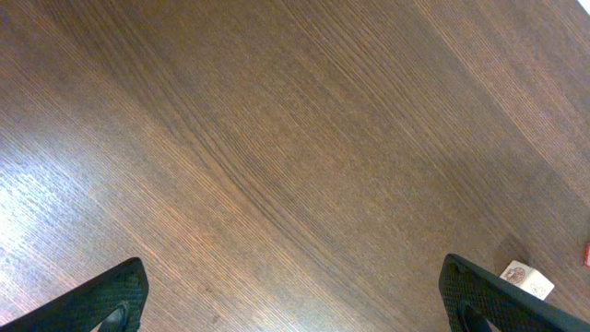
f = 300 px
Distance (the surface at (560, 262), the surface at (76, 179)): 21.2 inches
Distance (the surface at (61, 180), the surface at (395, 263)): 13.9 inches
the surface at (170, 238) depth (from camera): 11.9 inches
3D distance between the surface at (170, 238) and the surface at (53, 260): 4.5 inches
the surface at (61, 180) depth from viewpoint: 11.4 inches
the surface at (182, 239) camera range: 12.0 inches
